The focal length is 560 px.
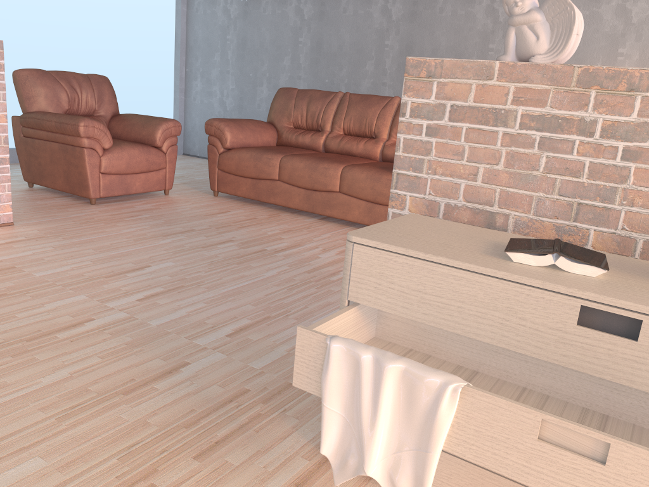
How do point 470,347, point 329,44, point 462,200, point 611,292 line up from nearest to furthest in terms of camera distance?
point 611,292 < point 470,347 < point 462,200 < point 329,44

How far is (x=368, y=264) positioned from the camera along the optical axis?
4.32 feet

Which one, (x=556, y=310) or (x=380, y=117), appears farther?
(x=380, y=117)

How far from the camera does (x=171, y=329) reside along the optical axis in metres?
2.17

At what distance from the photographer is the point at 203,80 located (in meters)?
6.96

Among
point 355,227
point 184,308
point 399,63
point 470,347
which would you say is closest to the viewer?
point 470,347

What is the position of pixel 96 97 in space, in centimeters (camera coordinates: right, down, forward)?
(-188, -120, 463)

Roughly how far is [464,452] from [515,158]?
841 mm

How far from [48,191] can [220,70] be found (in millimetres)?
3050

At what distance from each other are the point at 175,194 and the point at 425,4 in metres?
2.93

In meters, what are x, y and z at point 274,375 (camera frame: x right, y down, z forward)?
(-0.17, 0.44, 1.90)

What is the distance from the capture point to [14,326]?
2.08 meters

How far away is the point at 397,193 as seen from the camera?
1747mm

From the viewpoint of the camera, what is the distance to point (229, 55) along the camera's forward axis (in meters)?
6.67

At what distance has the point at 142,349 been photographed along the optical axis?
200 cm

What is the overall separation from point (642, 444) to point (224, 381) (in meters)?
1.19

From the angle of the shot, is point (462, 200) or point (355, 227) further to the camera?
point (355, 227)

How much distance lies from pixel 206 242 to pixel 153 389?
1735 millimetres

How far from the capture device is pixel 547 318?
3.65 feet

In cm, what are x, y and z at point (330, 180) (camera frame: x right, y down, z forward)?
(4, -46, 411)

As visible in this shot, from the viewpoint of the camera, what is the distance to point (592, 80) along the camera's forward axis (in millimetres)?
1403

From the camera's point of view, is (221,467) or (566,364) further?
(221,467)

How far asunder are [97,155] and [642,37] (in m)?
4.24
